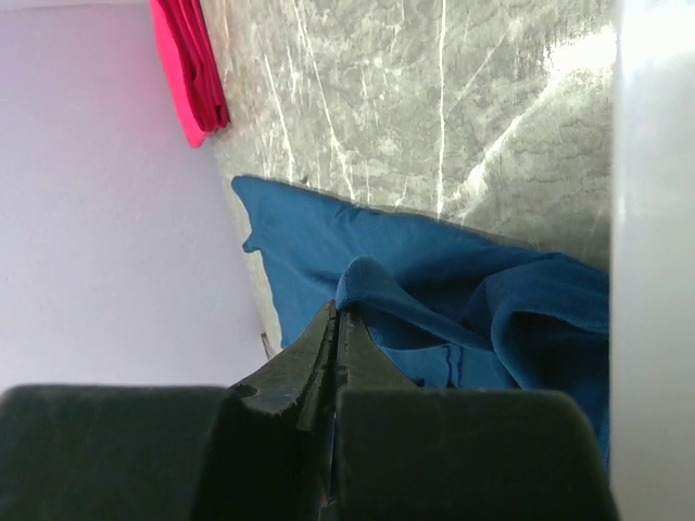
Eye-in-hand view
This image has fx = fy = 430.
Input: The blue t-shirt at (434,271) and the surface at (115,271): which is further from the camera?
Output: That would be the surface at (115,271).
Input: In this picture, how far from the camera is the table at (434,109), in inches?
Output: The camera is 8.4 inches from the table at (434,109).
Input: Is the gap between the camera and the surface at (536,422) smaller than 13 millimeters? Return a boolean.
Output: false
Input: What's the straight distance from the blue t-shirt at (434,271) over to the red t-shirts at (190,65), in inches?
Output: ~20.6 inches
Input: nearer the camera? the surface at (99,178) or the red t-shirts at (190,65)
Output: The red t-shirts at (190,65), I think.
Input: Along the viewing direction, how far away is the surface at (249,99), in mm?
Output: Roughly 495 millimeters from the viewpoint.
